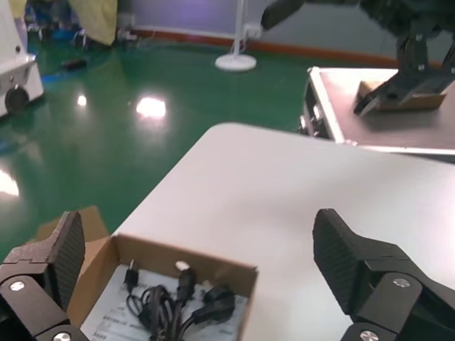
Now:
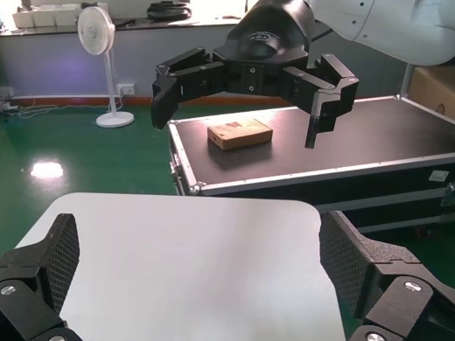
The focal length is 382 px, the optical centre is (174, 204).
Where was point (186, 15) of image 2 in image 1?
out of view
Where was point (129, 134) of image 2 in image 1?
[246, 81]
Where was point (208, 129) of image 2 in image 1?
[361, 84]
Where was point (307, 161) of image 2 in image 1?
out of view
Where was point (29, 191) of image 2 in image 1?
[141, 124]
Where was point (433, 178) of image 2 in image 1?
out of view
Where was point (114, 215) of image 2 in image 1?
[282, 155]
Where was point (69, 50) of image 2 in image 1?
out of view
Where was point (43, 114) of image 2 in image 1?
[161, 47]
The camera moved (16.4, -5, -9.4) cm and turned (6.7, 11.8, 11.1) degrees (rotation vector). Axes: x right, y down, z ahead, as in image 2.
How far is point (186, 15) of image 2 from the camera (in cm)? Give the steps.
In image 1: out of view, so can't triangulate
Depth ≈ 334.5 cm
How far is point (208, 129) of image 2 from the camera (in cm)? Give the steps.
In image 1: (361, 84)
Lens distortion: small
Corrected for the turn = (361, 84) rotated by (-6.7, -11.8, -11.1) degrees = (248, 115)
Shift in x = 248 − 208 = 40 px
Pixels from centre = 248 − 174 = 74 px
Depth = (focal length × move right − pixels from centre × move ahead) ÷ shift = (382 × 16.4 − 74 × (-9.4)) ÷ 40 = (6264.8 − (-695.6)) ÷ 40 = 6960.4 ÷ 40 = 174.0 cm
